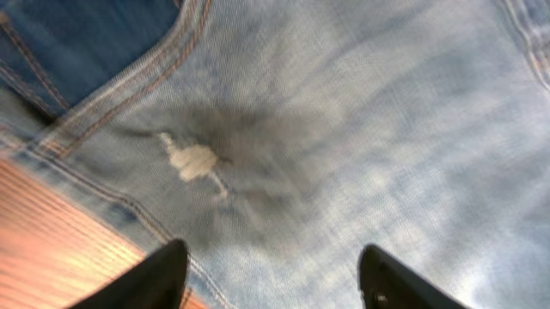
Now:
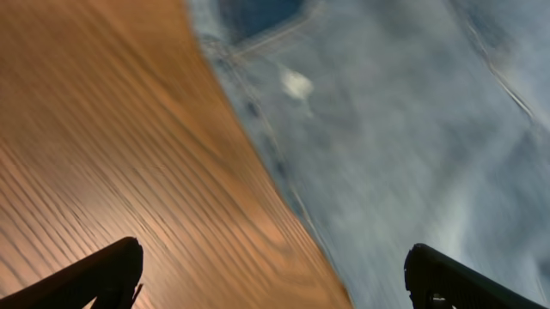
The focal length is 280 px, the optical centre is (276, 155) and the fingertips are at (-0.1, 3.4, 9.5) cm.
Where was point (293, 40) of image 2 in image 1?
[153, 83]
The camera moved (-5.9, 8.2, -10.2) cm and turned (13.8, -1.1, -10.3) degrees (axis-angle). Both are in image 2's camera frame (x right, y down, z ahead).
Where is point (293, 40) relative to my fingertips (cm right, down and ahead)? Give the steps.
Same point in image 1: (153, 83)
Lens distortion: small
Without the rotation = (153, 83) rotated by (-13.8, 1.1, 10.3) degrees = (172, 133)
Shift in x = 172 - 293 = -121 px
Pixels from centre = 172 - 276 = -104 px
Depth = (focal length * move right - pixels from centre * move ahead) / shift = (280 * (-5.9) - (-104) * (-10.2)) / (-121) = (-1652 - 1060.8) / (-121) = -2712.8 / (-121) = 22.4 cm
Right of the camera = (x - centre x) * depth / focal length = (293 - 276) * 22.4 / 280 = 1.4 cm
Down from the camera = (y - centre y) * depth / focal length = (40 - 155) * 22.4 / 280 = -9.2 cm
Offset = (right, down, depth) - fingertips = (1.4, -9.2, 22.4) - (-0.1, 3.4, 9.5) = (1.5, -12.6, 12.9) cm
Would the fingertips close on that exact spot? no
